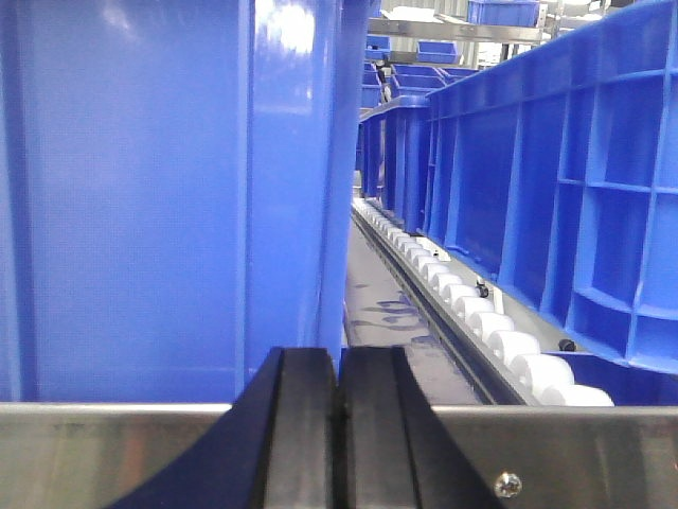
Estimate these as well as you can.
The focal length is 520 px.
the white roller track located at (466, 308) depth estimate: 0.429 meters
lens-to-point (260, 480) distance: 0.069 meters
point (74, 186) camera distance: 0.183 meters
camera range to point (27, 395): 0.200 meters
